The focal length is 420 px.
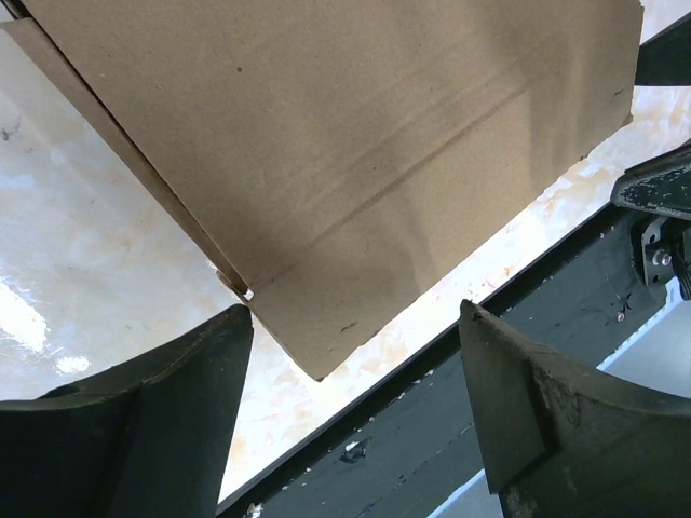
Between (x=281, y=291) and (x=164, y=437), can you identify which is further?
(x=281, y=291)

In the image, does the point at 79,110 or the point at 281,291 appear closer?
the point at 79,110

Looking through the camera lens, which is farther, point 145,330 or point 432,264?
point 145,330

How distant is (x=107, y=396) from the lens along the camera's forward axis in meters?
0.069

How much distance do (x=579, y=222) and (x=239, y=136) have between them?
24.7 centimetres

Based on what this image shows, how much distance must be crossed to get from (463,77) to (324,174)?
2.24 inches

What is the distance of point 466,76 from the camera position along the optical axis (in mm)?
137

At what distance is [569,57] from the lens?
0.153 metres

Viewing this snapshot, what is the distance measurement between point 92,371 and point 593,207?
0.993 feet

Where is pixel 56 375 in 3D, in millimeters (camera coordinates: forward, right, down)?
(170, -120, 47)

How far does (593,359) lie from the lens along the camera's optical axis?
0.334 meters

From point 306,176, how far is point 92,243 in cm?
9.3

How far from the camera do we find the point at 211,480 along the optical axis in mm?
108

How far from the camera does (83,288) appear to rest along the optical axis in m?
0.164

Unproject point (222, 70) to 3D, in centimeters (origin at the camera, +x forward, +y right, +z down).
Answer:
(10.8, -3.3, -4.9)

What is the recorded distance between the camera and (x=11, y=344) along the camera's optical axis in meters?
0.159

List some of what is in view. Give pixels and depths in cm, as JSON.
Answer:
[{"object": "paper box", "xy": [346, 140], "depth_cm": 12.7}]

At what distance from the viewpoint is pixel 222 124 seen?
112 millimetres
